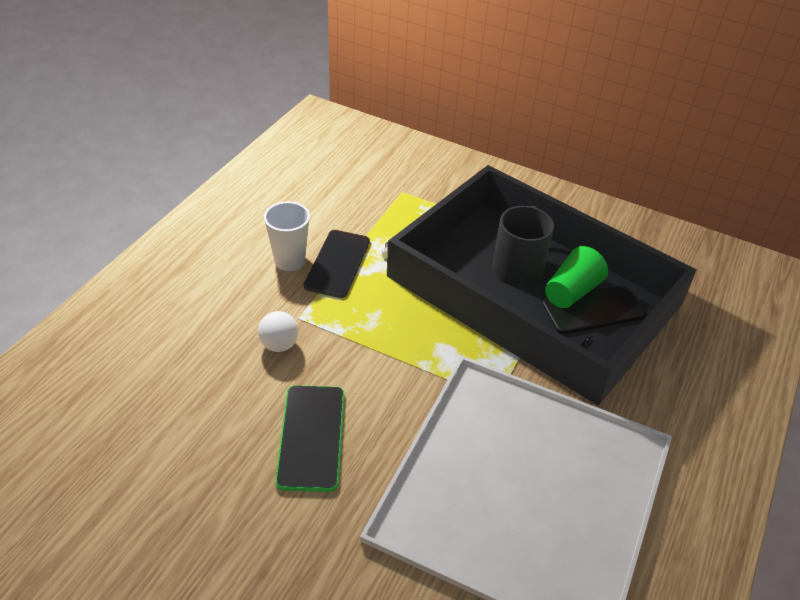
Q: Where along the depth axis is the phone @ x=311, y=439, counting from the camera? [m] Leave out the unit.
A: 1.05
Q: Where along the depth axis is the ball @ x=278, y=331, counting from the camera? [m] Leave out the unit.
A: 1.12
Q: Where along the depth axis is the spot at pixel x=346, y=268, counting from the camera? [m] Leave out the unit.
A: 1.27
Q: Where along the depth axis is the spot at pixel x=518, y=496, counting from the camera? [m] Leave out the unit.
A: 1.01
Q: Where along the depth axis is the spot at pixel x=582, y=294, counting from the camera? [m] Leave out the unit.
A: 1.22
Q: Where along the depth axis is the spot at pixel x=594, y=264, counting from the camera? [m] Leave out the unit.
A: 1.22
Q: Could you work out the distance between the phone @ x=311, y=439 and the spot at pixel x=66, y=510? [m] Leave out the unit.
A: 0.30
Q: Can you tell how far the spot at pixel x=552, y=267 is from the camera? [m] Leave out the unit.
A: 1.30
